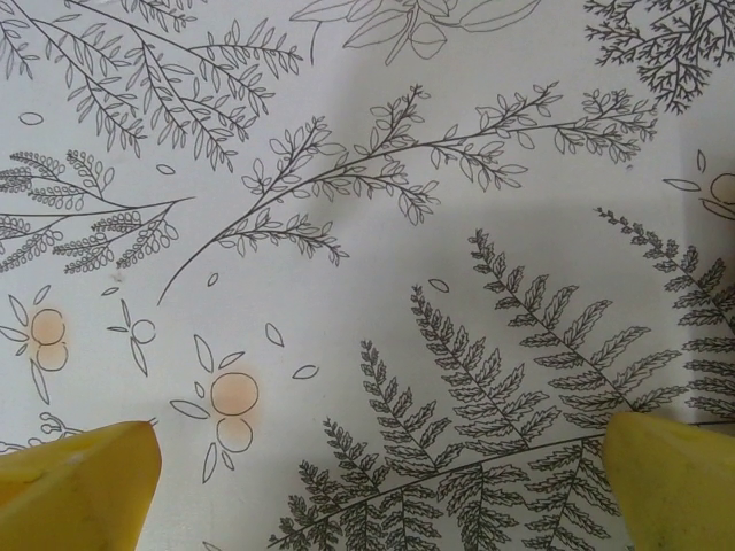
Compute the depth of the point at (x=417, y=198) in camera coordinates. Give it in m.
approx. 0.110 m
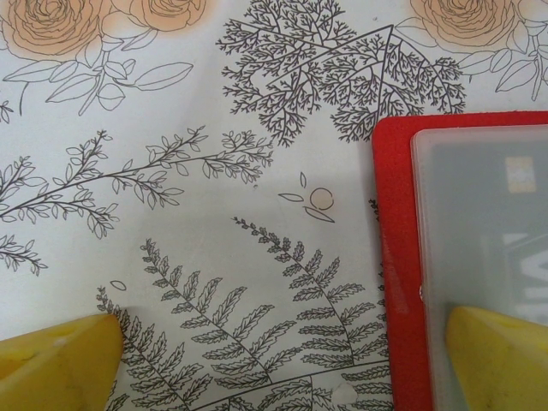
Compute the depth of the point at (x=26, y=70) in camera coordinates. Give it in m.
approx. 0.114 m
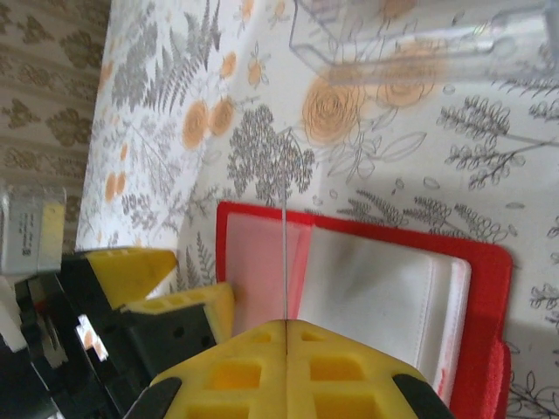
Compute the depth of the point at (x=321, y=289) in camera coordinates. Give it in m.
approx. 0.162 m
